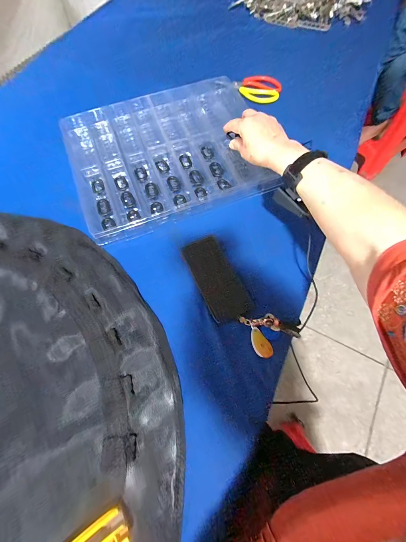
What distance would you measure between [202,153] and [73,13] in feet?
7.119

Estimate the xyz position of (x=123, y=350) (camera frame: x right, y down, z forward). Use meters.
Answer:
(-0.135, 0.134, 0.407)

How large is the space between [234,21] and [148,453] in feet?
4.393

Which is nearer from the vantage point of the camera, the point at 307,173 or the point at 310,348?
the point at 307,173

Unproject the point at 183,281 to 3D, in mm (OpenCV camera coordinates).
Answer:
(-37, 21, 456)

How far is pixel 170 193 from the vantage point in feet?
1.714

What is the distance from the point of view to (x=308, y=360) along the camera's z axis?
1064 millimetres

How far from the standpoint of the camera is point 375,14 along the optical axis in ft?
2.832

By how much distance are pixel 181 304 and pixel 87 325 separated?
169 millimetres

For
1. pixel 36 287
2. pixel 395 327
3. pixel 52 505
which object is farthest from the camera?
pixel 36 287

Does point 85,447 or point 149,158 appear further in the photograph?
point 149,158

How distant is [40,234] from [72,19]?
7.267ft

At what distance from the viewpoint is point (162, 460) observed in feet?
1.131

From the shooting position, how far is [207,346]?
417 mm

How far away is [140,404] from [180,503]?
0.135m

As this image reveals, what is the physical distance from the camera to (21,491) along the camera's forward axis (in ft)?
1.111

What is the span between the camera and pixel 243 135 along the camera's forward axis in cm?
43.6

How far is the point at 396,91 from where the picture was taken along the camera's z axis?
3.453 feet

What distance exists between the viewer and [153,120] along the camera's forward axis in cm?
58.8

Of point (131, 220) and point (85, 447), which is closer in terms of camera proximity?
point (85, 447)

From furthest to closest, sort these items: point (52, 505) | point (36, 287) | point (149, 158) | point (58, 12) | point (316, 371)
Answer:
1. point (58, 12)
2. point (316, 371)
3. point (149, 158)
4. point (36, 287)
5. point (52, 505)

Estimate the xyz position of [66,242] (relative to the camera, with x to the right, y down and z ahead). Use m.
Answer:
(-0.284, -0.059, 0.501)

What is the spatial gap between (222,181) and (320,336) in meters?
0.908
